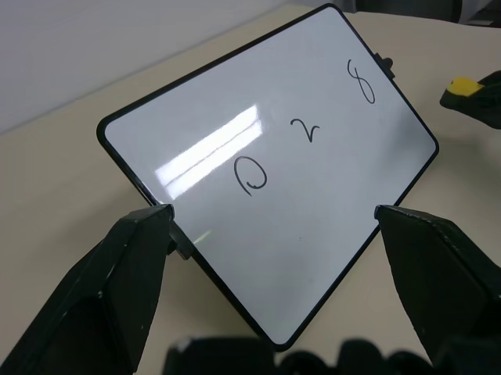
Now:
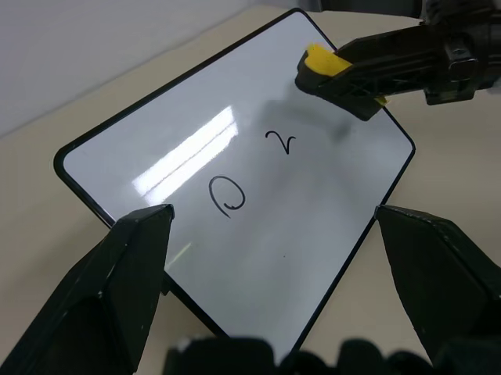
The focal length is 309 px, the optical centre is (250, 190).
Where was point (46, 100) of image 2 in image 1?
[85, 83]
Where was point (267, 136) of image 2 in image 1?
[292, 123]
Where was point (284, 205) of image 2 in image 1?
[304, 190]
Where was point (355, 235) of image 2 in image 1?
[370, 225]
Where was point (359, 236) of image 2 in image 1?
[375, 226]
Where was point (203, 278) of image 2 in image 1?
[222, 249]
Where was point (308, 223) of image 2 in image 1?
[325, 209]
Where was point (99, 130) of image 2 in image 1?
[139, 105]
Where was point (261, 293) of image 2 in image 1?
[275, 269]
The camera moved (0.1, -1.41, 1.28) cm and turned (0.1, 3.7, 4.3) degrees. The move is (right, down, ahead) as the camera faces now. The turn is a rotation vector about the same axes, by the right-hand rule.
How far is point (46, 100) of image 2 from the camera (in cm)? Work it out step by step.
Same point in image 1: (85, 83)
Lens distortion: small
Corrected for the turn = (85, 83) rotated by (-0.1, -3.7, -4.3) degrees = (51, 93)
Shift in y = 93 - 100 = -7 px, too small to triangulate
Estimated depth ≈ 47.6 cm
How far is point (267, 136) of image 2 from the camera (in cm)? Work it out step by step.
Same point in image 1: (292, 123)
Lens distortion: small
Corrected for the turn = (292, 123) rotated by (-0.1, -3.7, -4.3) degrees = (267, 122)
Shift in y = 122 - 136 = -14 px
Pixels from centre = 122 - 190 = -68 px
Depth = (focal length * move down - pixels from centre * move ahead) / shift = (309 * (-1.41) - (-68) * 1.28) / (-14) = (-435.69 - (-87.04)) / (-14) = -348.65 / (-14) = 24.9 cm
